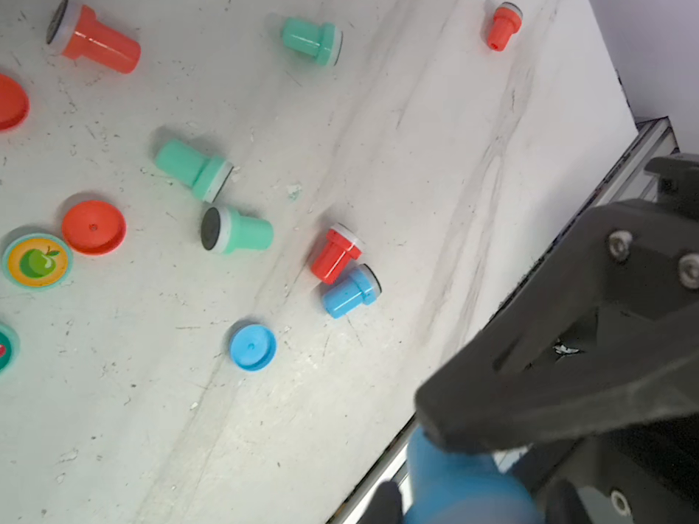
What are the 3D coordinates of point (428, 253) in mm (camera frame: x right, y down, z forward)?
(65, -7, 398)

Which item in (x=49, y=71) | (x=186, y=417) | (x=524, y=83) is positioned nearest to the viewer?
(x=49, y=71)

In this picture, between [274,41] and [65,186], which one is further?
[274,41]

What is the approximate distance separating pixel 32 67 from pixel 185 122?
0.227 ft

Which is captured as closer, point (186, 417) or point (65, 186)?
point (65, 186)

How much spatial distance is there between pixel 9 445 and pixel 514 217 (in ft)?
1.183

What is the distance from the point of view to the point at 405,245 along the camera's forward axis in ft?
1.273

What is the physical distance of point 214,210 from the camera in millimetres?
310

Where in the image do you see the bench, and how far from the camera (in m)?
[126, 466], 0.312 m

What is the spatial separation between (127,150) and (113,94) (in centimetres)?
2.8

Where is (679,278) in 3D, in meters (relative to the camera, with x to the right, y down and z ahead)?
(0.073, 0.004, 0.097)

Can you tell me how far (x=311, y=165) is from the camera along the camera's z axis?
354mm

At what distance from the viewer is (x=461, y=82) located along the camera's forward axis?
412 mm

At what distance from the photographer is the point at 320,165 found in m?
0.357

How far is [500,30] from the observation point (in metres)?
0.412

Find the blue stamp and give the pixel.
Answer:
(463,505)

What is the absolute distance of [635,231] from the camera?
0.110 m

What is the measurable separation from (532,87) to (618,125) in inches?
5.95

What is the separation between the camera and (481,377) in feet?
0.310
